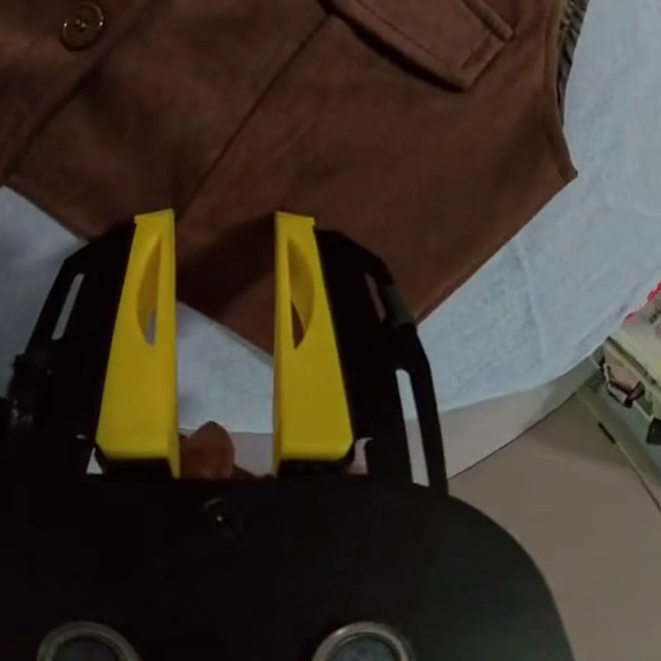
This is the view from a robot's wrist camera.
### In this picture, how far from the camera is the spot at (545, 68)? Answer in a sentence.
The distance between the lens and the spot at (545, 68) is 142 millimeters.

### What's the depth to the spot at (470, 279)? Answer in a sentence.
Looking through the camera, the spot at (470, 279) is about 216 millimeters away.

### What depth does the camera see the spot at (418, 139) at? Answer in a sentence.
In camera coordinates, the spot at (418, 139) has a depth of 153 millimeters.

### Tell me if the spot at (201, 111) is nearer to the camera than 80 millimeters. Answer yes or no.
no

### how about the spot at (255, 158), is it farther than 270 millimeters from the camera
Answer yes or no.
no

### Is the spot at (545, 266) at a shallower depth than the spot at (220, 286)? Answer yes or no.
no

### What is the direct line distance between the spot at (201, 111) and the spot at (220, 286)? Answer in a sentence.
A straight line from the spot at (201, 111) to the spot at (220, 286) would be 84 millimeters long.

